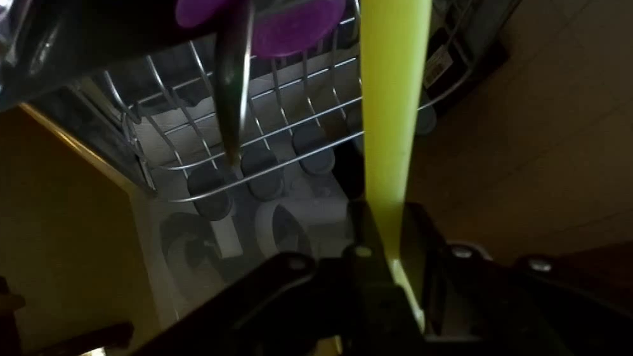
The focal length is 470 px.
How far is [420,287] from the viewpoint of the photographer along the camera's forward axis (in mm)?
142

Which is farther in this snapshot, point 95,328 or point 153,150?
point 95,328

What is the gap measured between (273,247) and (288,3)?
478 millimetres

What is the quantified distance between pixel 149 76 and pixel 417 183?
2.521 ft

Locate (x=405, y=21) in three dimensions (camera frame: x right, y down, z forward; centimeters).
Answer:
(2.3, -4.1, 12.3)

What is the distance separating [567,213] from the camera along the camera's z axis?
0.638 m

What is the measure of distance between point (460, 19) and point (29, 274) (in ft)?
3.592

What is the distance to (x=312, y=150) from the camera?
1.553 ft

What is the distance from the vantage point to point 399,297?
0.100 m

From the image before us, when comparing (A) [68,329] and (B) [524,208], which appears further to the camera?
(A) [68,329]

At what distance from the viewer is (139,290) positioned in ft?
3.543

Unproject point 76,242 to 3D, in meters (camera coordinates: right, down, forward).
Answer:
(-0.575, 0.155, 1.091)

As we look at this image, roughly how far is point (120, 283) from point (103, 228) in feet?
0.466

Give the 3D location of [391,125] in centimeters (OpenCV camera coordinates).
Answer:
(2.2, -1.5, 13.9)

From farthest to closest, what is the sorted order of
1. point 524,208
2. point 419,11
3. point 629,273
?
point 524,208 > point 629,273 > point 419,11

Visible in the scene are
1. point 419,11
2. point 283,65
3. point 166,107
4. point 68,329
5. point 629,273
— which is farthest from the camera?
point 68,329

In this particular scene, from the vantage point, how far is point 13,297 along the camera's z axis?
1026mm

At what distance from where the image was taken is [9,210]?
1.096 meters

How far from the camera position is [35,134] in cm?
114.3

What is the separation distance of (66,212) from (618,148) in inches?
43.64

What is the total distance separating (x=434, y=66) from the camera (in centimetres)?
50.9

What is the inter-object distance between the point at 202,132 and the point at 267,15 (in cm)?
31.3

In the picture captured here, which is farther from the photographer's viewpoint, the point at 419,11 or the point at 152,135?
the point at 152,135
